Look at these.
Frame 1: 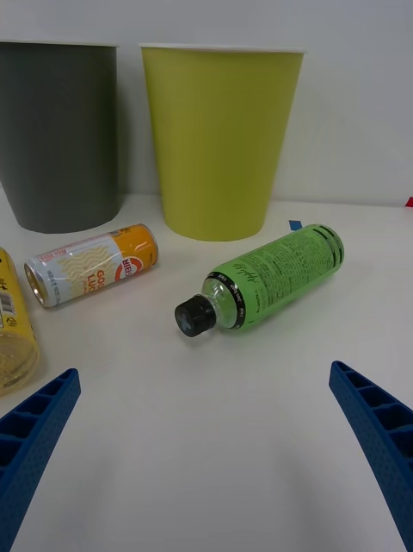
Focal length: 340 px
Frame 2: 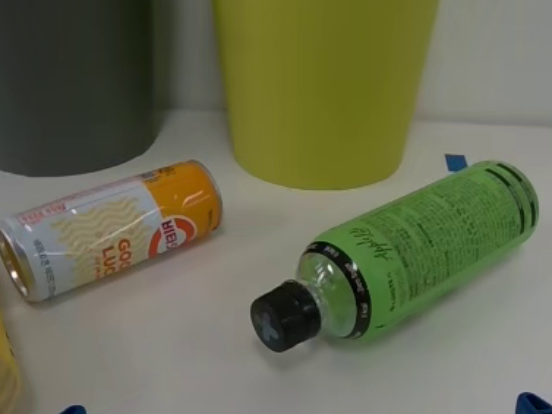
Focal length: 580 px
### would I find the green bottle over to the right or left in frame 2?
right

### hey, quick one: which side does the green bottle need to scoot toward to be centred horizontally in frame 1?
left

